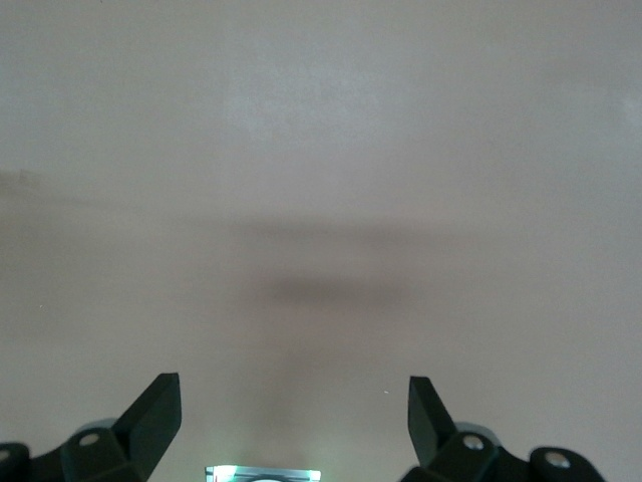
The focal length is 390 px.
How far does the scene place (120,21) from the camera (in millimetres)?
501

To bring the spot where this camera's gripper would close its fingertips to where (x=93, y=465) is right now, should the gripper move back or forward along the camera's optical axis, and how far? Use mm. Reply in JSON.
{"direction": "back", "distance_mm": 67}

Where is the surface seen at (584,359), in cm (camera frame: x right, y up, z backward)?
(42.2, -19.0, -62.1)

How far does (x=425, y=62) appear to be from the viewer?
517 millimetres

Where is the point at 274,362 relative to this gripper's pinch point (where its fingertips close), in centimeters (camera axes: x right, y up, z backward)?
(-6.8, -13.0, -45.4)

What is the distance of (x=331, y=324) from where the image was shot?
23.77 inches

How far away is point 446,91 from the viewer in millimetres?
526

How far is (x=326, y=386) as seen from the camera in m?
0.629

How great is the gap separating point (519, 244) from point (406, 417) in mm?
333

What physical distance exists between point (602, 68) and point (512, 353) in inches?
17.00

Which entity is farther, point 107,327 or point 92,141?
point 107,327

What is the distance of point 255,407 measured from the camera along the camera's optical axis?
2.089 feet

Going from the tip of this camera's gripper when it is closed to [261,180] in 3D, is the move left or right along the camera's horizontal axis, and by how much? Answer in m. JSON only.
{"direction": "left", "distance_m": 0.077}

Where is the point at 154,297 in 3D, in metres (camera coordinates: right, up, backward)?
(-0.257, -0.084, -0.591)

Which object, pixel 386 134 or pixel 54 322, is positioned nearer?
pixel 386 134

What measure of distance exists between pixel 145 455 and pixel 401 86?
0.515 m

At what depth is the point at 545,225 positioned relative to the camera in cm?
57.0

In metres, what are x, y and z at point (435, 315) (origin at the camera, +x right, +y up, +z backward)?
(0.174, -0.114, -0.602)

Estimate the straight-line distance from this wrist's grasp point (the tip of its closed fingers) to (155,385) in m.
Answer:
0.056

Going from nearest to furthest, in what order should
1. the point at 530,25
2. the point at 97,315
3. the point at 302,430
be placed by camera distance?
the point at 530,25
the point at 97,315
the point at 302,430

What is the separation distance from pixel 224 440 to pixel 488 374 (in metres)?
0.452

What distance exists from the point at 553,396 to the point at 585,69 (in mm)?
502

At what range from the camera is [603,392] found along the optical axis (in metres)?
0.635

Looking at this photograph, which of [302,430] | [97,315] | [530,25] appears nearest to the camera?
[530,25]

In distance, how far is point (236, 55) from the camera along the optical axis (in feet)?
1.681

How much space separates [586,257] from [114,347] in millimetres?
742
